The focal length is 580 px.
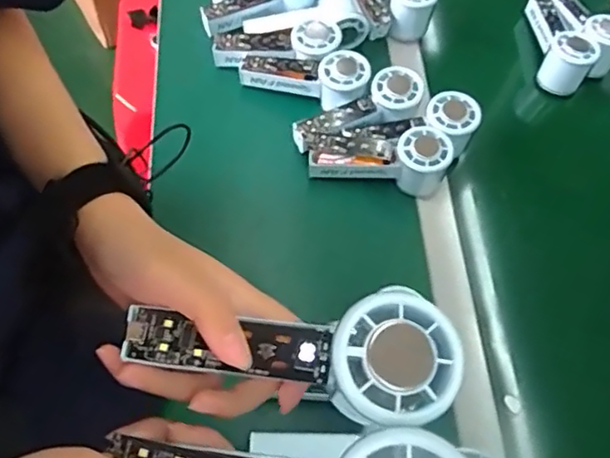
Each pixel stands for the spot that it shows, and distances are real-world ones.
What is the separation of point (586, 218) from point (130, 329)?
790 mm

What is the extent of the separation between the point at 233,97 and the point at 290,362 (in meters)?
0.559

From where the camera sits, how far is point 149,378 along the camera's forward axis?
0.897 feet

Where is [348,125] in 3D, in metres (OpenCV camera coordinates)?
(0.048, -0.117, 0.653)

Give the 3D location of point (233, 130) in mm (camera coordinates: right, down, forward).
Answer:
(-95, -129, 755)

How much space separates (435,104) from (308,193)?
18.6 centimetres

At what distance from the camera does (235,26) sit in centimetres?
71.9

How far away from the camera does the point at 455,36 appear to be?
72.68 inches

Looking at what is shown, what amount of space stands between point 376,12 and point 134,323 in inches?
23.12

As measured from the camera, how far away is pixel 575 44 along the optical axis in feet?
2.371

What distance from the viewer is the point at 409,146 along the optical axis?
0.616 meters

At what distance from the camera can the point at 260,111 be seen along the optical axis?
0.753 metres

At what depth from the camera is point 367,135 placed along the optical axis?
25.56 inches

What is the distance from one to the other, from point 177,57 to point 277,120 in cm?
16.7

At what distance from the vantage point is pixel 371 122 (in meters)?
0.654

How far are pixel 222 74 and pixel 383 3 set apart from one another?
0.228 m

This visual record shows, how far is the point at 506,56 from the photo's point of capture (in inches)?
70.74

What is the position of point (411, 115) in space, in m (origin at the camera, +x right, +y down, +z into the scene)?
(0.118, -0.127, 0.651)
